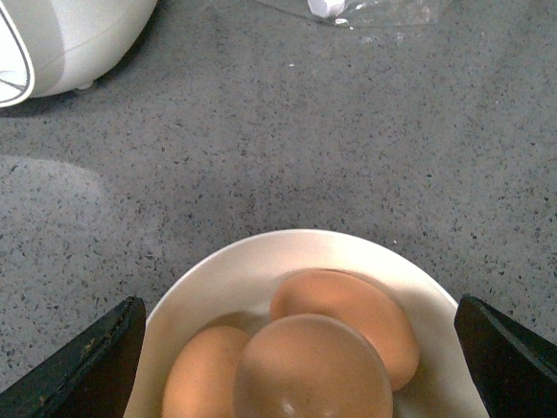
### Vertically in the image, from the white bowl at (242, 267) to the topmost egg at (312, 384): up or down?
Down.

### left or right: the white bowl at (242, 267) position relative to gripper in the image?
Left.

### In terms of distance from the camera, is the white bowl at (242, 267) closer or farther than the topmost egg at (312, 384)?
Farther.

